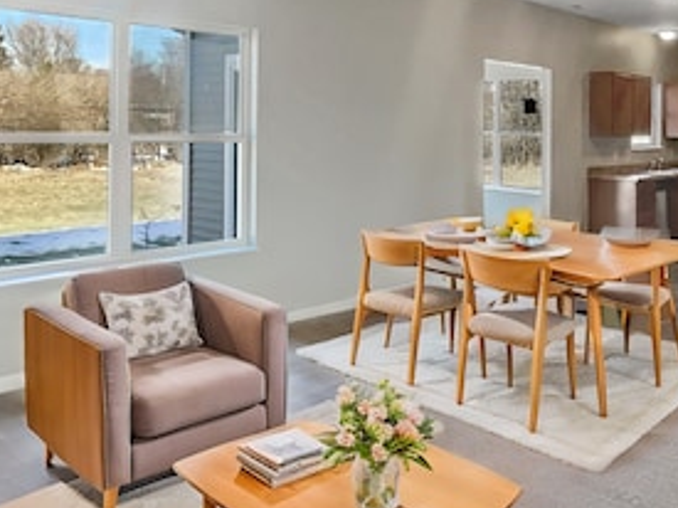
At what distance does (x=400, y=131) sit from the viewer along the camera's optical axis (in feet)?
20.5

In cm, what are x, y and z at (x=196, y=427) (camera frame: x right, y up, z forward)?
(-54, -69, 324)

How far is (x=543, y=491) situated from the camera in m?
3.03

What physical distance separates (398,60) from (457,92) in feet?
2.40

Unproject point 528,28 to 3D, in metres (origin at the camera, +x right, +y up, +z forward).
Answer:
(1.82, 2.14, 7.36)

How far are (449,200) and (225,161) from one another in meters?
2.10

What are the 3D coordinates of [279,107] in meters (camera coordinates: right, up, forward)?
(-0.37, 0.99, 5.48)

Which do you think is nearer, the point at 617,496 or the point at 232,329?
the point at 617,496

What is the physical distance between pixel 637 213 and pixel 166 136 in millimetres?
5330

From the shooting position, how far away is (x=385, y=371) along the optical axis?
4.54 meters

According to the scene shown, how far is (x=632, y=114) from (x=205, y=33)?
521 cm

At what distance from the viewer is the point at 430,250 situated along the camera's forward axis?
452 centimetres

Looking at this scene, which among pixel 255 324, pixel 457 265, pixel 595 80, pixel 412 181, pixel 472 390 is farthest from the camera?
pixel 595 80

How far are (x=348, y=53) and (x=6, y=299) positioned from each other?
2828mm

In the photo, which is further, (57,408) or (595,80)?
(595,80)

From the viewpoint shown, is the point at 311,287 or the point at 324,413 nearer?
the point at 324,413

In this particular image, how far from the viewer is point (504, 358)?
4739 millimetres

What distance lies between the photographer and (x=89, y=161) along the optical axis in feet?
15.9

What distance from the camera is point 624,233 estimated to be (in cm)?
454

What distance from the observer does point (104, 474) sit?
299cm

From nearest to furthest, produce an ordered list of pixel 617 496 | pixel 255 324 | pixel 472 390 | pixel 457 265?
pixel 617 496
pixel 255 324
pixel 472 390
pixel 457 265

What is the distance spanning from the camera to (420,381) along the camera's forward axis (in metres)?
4.33

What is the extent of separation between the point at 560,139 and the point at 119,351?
6048 mm
